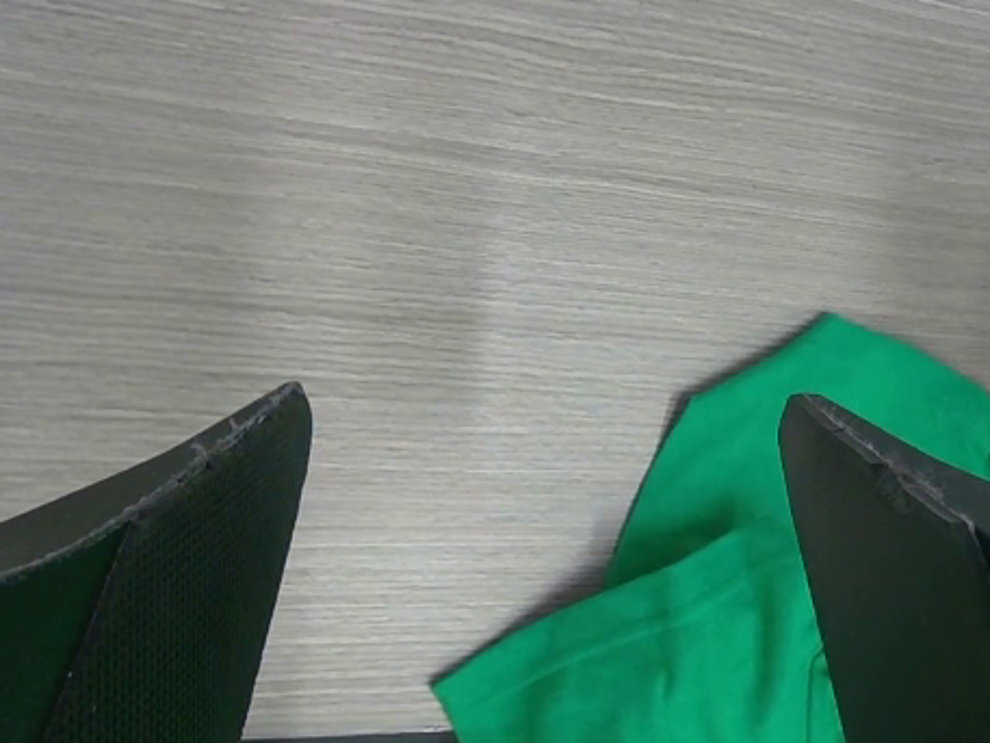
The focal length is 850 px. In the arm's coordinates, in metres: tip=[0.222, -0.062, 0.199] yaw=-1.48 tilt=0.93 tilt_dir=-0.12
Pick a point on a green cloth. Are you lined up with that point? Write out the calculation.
Green cloth: at (672, 696)
Going straight down, the gripper lands at: (421, 358)
Offset right in the picture ≈ 0.089 m
Offset up in the picture ≈ -0.126 m
Picture right, in the arm's axes = (cos(yaw), sin(yaw)) = (cos(-1.48), sin(-1.48)) = (0.091, -0.996)
Picture up, in the arm's axes = (-sin(yaw), cos(yaw)) = (0.996, 0.091)
Move = offset right × picture right + offset up × picture up = 0.089 × (0.091, -0.996) + (-0.126) × (0.996, 0.091) = (-0.117, -0.100) m
Goal = tip + move = (0.222, -0.062) + (-0.117, -0.100) = (0.105, -0.162) m
Length of the move = √((-0.117)² + (-0.100)²) = 0.154 m
Lined up (within 0.02 m)? 0.154 ≥ 0.02, so no
